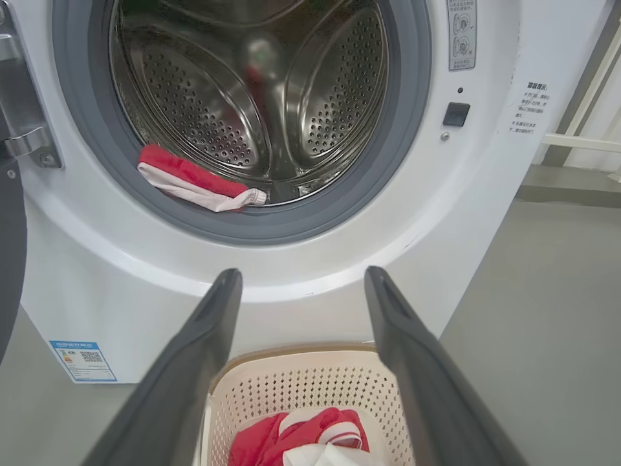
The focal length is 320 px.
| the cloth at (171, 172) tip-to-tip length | 13.6 centimeters |
